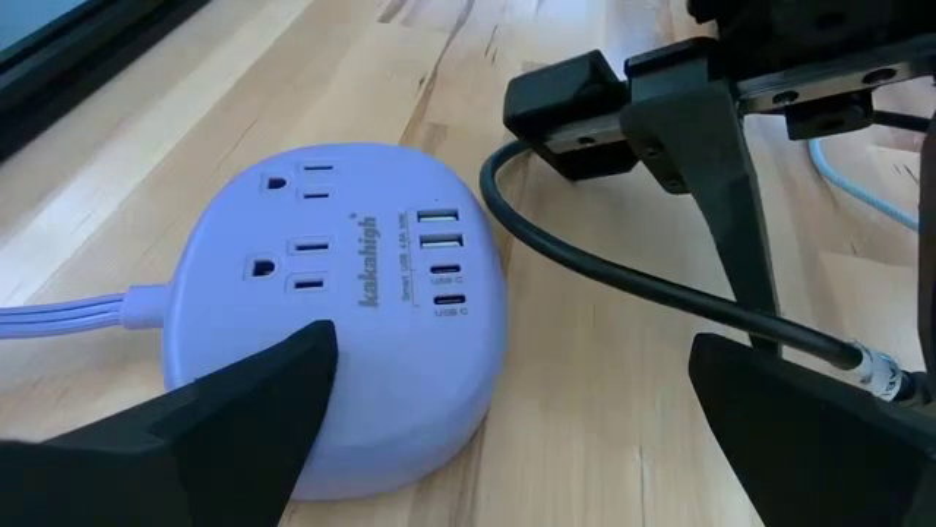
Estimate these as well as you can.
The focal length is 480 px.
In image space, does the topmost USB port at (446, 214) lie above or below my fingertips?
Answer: above
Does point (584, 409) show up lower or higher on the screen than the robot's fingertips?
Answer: lower
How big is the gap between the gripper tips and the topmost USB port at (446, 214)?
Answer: 51 millimeters
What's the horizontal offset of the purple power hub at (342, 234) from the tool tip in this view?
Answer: left by 46 millimeters
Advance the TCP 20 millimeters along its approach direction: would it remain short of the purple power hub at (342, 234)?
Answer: yes
